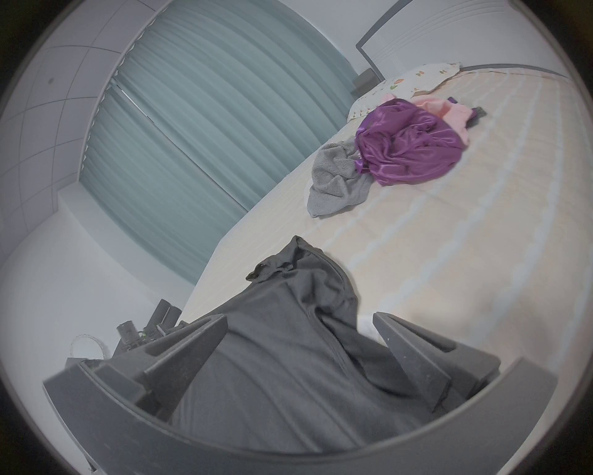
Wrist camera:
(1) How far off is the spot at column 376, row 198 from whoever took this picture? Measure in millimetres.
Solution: 266 mm
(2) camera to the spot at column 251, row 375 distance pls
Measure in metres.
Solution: 0.186 m
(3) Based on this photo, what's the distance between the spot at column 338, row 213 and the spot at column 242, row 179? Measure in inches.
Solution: 56.0 in
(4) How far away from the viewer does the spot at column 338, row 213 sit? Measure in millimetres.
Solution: 321 mm
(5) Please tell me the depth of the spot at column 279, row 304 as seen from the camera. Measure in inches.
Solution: 9.7 in
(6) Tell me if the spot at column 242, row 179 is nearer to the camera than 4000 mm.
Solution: yes
